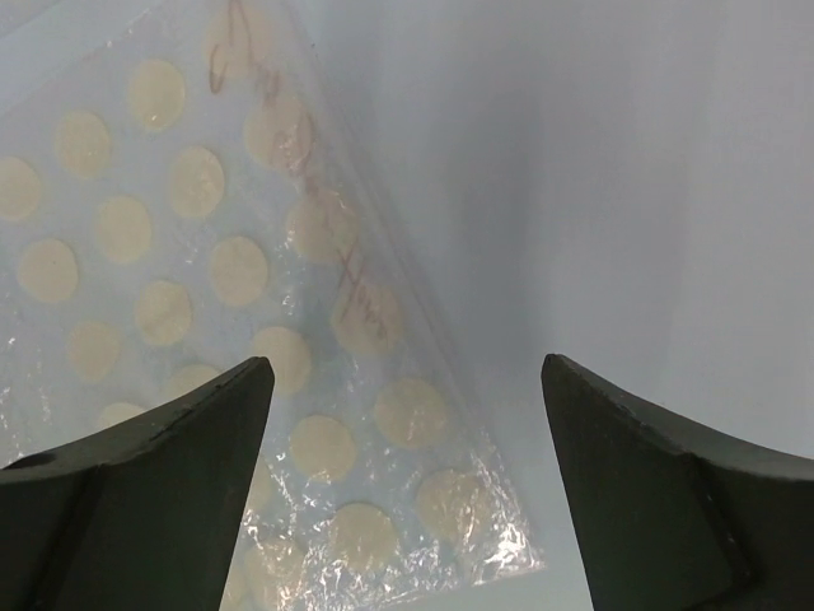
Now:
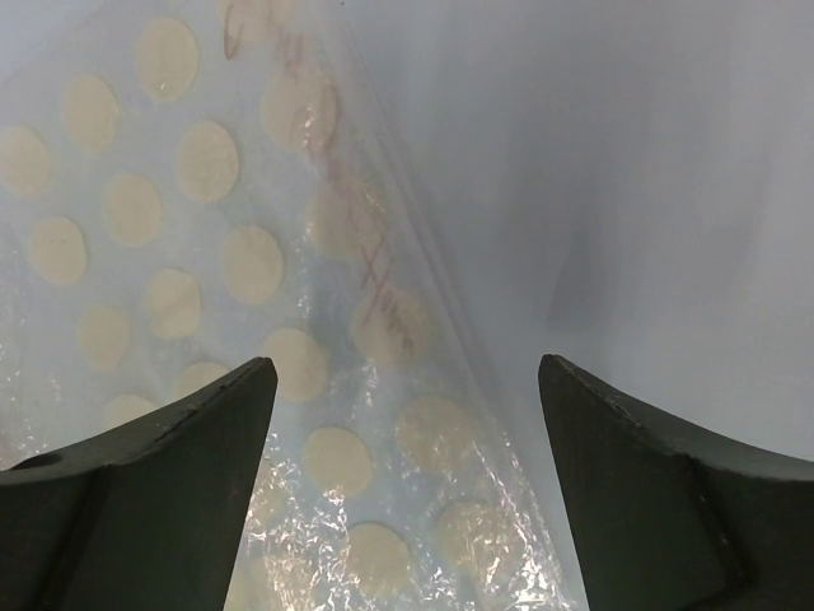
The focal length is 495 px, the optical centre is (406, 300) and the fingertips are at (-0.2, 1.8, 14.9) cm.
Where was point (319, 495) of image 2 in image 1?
[307, 481]
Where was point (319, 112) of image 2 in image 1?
[296, 135]
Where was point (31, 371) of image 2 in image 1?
[21, 387]
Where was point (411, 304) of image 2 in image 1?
[384, 296]
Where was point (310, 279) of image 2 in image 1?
[293, 280]
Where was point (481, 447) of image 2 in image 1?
[452, 419]
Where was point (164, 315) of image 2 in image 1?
[155, 323]
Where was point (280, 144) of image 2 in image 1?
[262, 164]
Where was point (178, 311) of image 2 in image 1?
[169, 319]
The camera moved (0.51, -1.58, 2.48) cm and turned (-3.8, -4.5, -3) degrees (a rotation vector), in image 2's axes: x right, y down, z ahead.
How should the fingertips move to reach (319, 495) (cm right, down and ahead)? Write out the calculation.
Same point in image 1: (307, 481)
Lens distortion: small
Without the rotation = (307, 481) rotated by (3.8, 4.5, 3) degrees = (340, 438)
Shift in y = 438 - 495 = -57 px
Pixels from centre = 438 - 300 = 138 px
Depth = (focal length * move down - pixels from centre * move ahead) / shift = (495 * (-1.58) - 138 * 2.48) / (-57) = (-782.1 - 342.24) / (-57) = -1124.34 / (-57) = 19.7 cm
Right of the camera = (x - centre x) * depth / focal length = (319 - 406) * 19.7 / 495 = -3.5 cm
Down from the camera = (y - centre y) * depth / focal length = (495 - 300) * 19.7 / 495 = 7.8 cm
Offset = (right, down, depth) - fingertips = (-3.5, 7.8, 19.7) - (-0.2, 1.8, 14.9) = (-3.3, 6.0, 4.8) cm
Would the fingertips close on that exact spot? no
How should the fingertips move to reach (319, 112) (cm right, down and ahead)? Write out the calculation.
Same point in image 1: (296, 135)
Lens distortion: small
Without the rotation = (296, 135) rotated by (3.8, 4.5, 3) degrees = (344, 96)
Shift in x = 344 - 319 = 25 px
Pixels from centre = 344 - 406 = -62 px
Depth = (focal length * move right - pixels from centre * move ahead) / shift = (495 * 0.51 - (-62) * 2.48) / 25 = (252.45 - (-153.76)) / 25 = 406.21 / 25 = 16.2 cm
Right of the camera = (x - centre x) * depth / focal length = (319 - 406) * 16.2 / 495 = -2.8 cm
Down from the camera = (y - centre y) * depth / focal length = (112 - 300) * 16.2 / 495 = -6.2 cm
Offset = (right, down, depth) - fingertips = (-2.8, -6.2, 16.2) - (-0.2, 1.8, 14.9) = (-2.6, -8.0, 1.3) cm
Would the fingertips close on that exact spot? no
